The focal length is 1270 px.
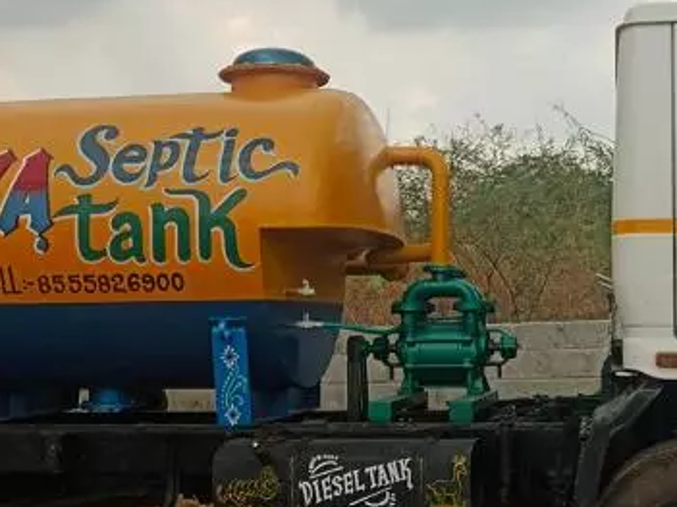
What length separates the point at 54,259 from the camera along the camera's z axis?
612 cm

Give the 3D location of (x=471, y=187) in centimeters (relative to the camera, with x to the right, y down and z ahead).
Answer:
(137, -68, 1302)

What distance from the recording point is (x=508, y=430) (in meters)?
5.70

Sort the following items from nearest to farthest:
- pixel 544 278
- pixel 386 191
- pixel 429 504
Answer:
1. pixel 429 504
2. pixel 386 191
3. pixel 544 278

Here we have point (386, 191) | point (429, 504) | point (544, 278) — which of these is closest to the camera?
point (429, 504)

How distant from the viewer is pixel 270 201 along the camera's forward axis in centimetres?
588

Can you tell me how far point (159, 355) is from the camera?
6257 millimetres

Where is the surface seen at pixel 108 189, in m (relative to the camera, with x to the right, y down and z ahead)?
(-1.07, -0.30, 6.08)

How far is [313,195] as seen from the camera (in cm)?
585

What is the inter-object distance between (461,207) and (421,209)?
24.6 inches

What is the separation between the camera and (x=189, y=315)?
6.05m

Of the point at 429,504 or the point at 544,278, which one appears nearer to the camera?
the point at 429,504

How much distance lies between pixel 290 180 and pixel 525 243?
255 inches

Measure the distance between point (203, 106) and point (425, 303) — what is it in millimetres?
1442

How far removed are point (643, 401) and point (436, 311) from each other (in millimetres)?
1458

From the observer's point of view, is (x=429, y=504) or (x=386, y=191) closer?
(x=429, y=504)

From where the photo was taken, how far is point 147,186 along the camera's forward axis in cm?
605

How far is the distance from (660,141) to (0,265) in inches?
123

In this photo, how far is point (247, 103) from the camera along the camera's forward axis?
20.4 ft

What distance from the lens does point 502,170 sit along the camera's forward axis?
13.2m

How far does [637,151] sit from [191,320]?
2231 millimetres

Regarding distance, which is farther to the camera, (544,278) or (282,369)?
(544,278)

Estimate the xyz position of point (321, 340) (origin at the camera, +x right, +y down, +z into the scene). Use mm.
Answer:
(-87, 450, 6606)
